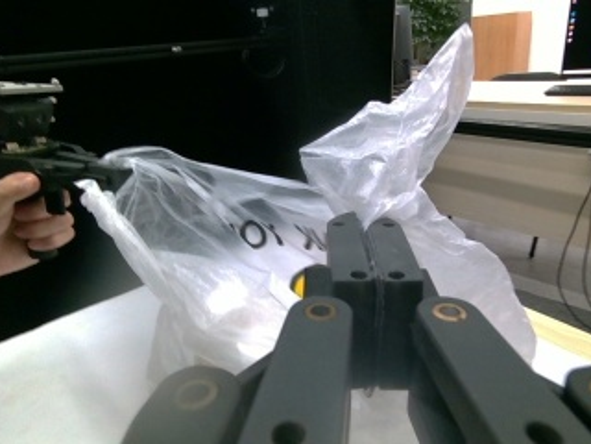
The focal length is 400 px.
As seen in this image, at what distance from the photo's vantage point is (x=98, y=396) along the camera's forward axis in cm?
46.1

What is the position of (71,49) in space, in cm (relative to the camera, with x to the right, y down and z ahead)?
(-64.7, -50.1, 120.3)

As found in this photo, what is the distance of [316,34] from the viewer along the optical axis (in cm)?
153.4

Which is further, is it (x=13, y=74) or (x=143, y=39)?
(x=143, y=39)

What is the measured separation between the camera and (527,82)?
1737 mm

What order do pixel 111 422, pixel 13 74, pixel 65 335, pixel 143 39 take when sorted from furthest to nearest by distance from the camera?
1. pixel 143 39
2. pixel 13 74
3. pixel 65 335
4. pixel 111 422

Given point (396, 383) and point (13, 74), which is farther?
point (13, 74)

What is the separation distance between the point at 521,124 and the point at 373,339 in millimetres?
1152

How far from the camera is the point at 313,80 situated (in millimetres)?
1595

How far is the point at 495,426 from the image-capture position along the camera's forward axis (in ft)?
0.150

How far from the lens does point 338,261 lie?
8.9 centimetres

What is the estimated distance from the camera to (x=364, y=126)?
0.505 ft

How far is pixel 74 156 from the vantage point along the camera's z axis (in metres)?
0.379

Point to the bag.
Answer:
[239,250]

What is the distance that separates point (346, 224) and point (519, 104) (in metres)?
1.427

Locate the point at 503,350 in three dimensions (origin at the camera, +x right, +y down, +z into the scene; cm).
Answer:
(3.1, 1.9, 5.8)

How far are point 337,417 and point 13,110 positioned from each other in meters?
0.405

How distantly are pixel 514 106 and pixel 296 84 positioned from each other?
31.66 inches
